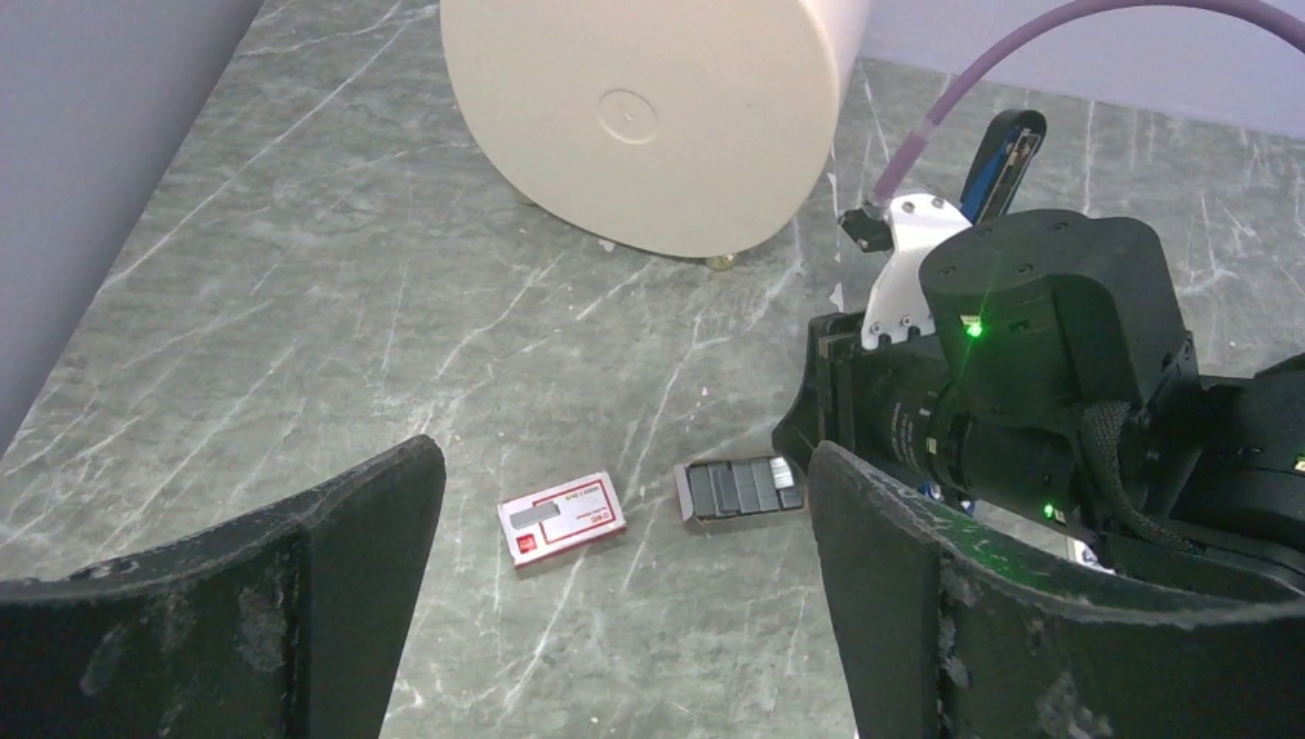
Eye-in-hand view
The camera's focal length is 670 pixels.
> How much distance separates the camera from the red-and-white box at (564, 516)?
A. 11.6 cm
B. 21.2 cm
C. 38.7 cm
C
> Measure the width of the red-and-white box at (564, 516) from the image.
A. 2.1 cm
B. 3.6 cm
B
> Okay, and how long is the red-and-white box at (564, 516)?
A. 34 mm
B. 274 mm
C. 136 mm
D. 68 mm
D
